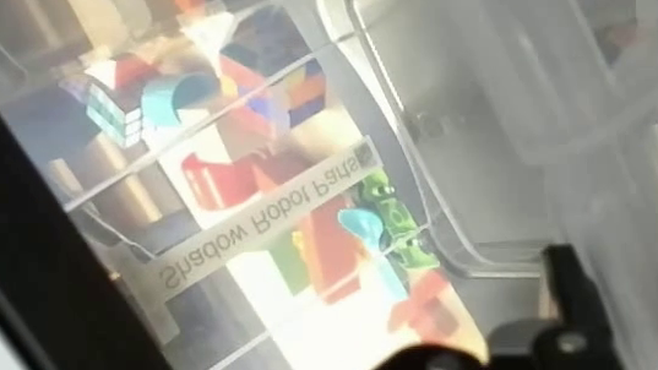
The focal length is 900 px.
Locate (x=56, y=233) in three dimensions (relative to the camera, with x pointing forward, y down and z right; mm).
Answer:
(157, 8, -44)

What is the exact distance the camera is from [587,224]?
0.503ft

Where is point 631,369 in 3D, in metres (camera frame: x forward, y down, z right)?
(0.157, 0.034, 0.055)

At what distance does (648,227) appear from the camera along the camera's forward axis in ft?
0.507

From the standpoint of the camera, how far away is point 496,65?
0.492 ft

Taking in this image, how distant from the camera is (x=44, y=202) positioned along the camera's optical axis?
0.158 metres

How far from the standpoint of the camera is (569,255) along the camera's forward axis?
0.506 feet

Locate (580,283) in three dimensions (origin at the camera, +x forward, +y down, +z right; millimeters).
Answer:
(144, 16, 41)

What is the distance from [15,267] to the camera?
153 mm

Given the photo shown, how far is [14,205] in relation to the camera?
0.510ft

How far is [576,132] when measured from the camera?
150 millimetres

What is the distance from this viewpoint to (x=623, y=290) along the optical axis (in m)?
0.155
